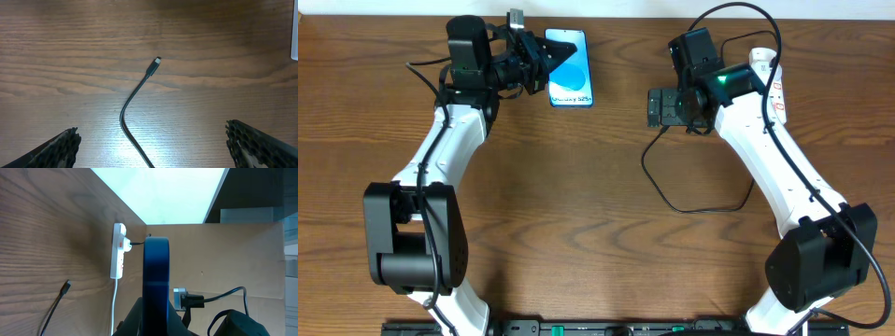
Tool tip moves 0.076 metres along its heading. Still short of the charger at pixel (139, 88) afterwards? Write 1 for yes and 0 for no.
1
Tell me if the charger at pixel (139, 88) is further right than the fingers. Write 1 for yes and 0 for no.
0
